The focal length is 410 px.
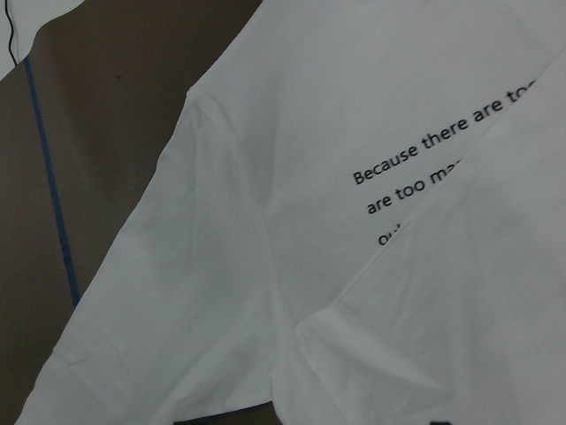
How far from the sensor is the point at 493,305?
0.238 metres

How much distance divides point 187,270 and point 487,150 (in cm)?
24.2

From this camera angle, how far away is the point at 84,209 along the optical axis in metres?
0.407

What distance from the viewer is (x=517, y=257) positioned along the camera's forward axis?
235 mm

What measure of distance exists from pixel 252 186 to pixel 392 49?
0.143m

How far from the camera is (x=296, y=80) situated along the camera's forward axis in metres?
0.318

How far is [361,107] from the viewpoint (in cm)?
29.2

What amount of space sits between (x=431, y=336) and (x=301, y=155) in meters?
0.153

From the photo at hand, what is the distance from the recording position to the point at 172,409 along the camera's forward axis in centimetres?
33.0

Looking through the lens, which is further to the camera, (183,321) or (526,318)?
(183,321)

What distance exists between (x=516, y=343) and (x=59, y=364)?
1.286 ft

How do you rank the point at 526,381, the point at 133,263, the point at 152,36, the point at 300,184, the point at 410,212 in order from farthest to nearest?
the point at 152,36, the point at 133,263, the point at 300,184, the point at 410,212, the point at 526,381

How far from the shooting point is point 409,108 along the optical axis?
27.7 cm

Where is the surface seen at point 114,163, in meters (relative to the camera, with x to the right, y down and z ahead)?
(-0.164, -0.046, 0.396)

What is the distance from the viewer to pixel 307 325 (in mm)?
287

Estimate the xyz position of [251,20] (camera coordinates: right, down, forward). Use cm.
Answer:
(-2.7, -16.1, 34.5)

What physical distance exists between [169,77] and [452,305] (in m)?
0.305

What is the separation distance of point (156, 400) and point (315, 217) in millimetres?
204

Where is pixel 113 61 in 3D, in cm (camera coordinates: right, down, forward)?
(-17.3, -15.2, 41.4)

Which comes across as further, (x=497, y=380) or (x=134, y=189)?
(x=134, y=189)

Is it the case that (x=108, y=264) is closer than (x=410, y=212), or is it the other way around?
(x=410, y=212)

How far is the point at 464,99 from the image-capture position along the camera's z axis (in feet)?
0.860

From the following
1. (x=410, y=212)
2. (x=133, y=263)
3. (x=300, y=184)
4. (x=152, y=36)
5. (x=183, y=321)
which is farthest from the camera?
(x=152, y=36)
